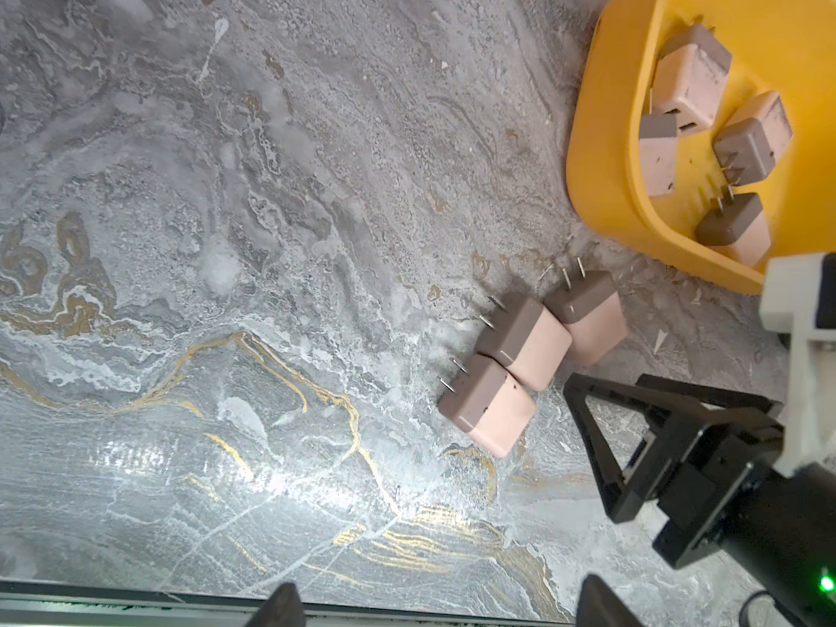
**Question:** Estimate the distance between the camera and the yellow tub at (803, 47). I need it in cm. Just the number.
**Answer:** 27.2

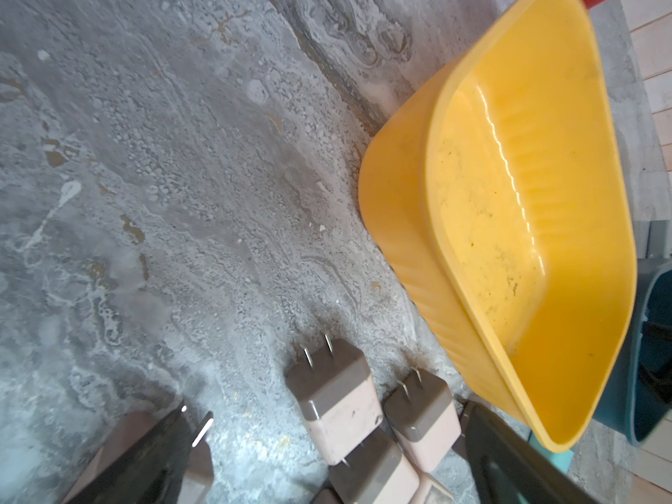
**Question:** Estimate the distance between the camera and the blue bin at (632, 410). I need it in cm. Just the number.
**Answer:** 24.8

